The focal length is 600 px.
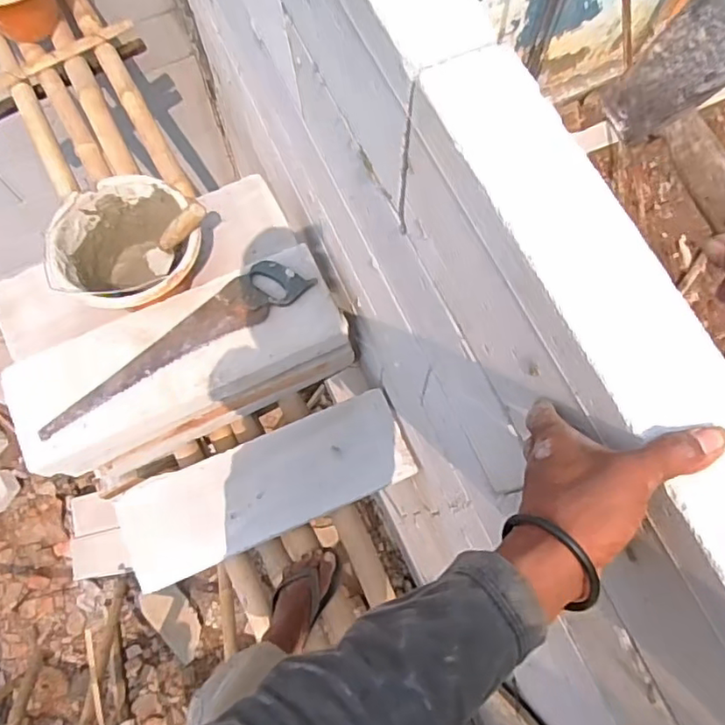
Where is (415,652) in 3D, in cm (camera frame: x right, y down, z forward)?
(2.4, 13.3, 27.4)

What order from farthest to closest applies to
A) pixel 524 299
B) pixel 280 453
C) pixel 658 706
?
pixel 280 453
pixel 658 706
pixel 524 299

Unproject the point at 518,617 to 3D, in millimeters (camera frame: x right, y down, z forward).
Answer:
(77, 125, 292)

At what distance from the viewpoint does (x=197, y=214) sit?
102.5cm

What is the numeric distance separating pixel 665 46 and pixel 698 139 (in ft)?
0.208

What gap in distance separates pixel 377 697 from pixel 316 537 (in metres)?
1.082

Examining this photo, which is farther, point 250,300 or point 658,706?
point 250,300

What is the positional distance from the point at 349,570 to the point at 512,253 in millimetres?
1010

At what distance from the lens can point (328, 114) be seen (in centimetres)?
70.6

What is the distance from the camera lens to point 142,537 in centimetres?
122.6

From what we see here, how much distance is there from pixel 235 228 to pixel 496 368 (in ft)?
2.985

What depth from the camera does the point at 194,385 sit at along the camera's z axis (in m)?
1.098

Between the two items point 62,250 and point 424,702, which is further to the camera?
point 62,250

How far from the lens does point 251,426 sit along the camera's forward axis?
140.7 centimetres

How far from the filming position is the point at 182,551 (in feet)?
4.042

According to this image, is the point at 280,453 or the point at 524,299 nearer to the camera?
the point at 524,299

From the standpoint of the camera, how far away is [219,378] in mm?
1075

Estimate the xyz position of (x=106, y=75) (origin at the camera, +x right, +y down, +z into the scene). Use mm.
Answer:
(-754, -844, 1756)

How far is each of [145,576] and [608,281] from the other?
3.766 feet

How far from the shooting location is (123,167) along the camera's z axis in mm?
1640

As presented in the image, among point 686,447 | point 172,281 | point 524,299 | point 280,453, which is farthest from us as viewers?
point 280,453

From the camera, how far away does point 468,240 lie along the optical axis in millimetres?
456

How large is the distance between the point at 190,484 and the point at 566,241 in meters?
1.050
